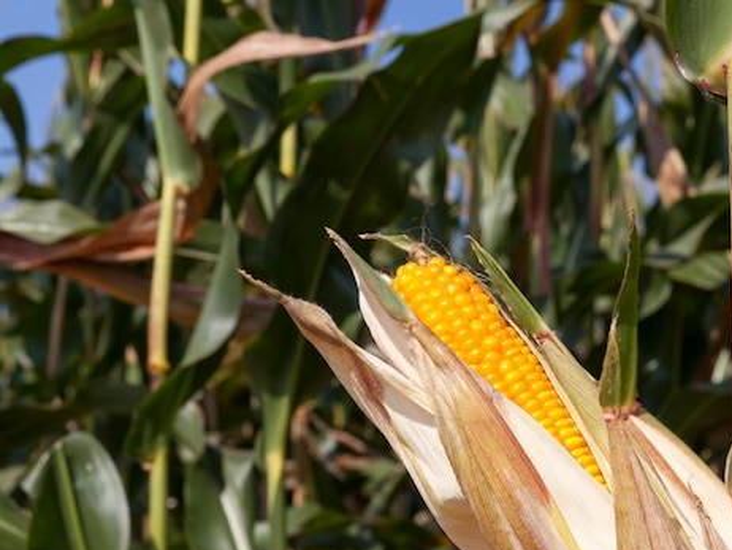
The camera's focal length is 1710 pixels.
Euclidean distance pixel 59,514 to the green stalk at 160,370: 0.4 ft
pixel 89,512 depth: 4.1 ft
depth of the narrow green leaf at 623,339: 2.3 ft
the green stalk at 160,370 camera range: 4.3 ft
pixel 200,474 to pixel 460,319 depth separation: 2.0 ft
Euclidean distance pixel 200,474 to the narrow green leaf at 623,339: 2.6 ft
